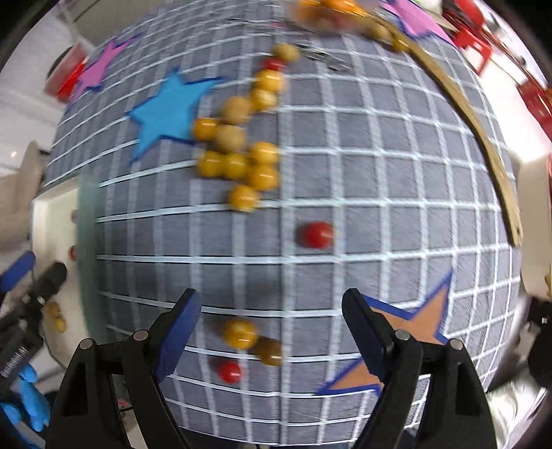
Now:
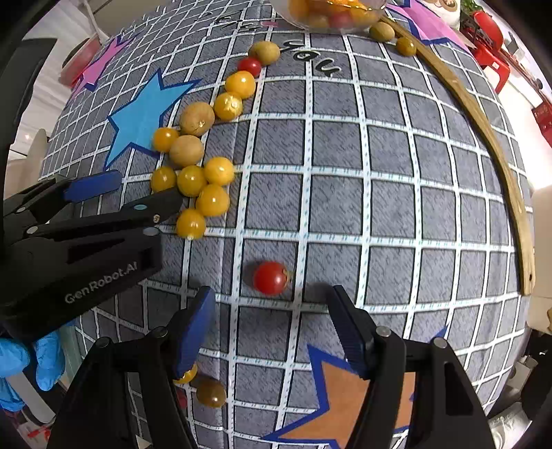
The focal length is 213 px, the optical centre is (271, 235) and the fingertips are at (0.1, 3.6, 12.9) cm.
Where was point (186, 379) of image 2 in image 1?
[246, 345]
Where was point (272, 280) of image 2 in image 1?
[320, 237]
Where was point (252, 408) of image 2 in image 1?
[306, 362]
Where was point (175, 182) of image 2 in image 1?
[223, 165]
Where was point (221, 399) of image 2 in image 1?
[278, 358]
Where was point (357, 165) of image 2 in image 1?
[371, 145]
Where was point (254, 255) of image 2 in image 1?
[301, 219]
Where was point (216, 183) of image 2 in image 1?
[264, 163]
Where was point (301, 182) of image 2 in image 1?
[328, 159]
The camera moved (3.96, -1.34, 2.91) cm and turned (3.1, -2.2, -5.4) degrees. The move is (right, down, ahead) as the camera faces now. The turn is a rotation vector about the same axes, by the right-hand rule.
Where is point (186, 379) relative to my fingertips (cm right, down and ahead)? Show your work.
In image 1: (246, 345)
Lens distortion: too large to triangulate
Depth ≈ 12.3 cm
Right of the camera ≈ -6.4 cm
Down from the camera ≈ 10.9 cm
From the fingertips = (right, down, depth) - fingertips = (-6.4, 10.9, 12.3) - (0.1, 3.6, 12.9) = (-6.5, 7.3, -0.6) cm
If I closed now, would that point be between the fingertips? no
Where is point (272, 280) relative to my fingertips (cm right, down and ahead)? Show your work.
In image 1: (320, 237)
Lens distortion: small
Without the rotation = (320, 237) rotated by (-3.1, 2.2, 5.4) degrees = (328, 254)
Disparity in x = 328 - 272 = 56 px
Pixels from centre = 328 - 271 = 57 px
Depth = (focal length × move right - pixels from centre × move ahead) / disparity = (213 × 3.96 - 57 × 2.91) / 56 = (843.48 - 165.87) / 56 = 677.61 / 56 = 12.1 cm
Right of the camera = (x - centre x) × depth / focal length = (272 - 271) × 12.1 / 213 = 0.1 cm
Down from the camera = (y - centre y) × depth / focal length = (280 - 235) × 12.1 / 213 = 2.6 cm
From the fingertips = (right, down, depth) - fingertips = (0.1, 2.6, 12.1) - (0.1, 3.6, 12.9) = (0.0, -1.0, -0.8) cm
If I closed now, would that point be between the fingertips? maybe
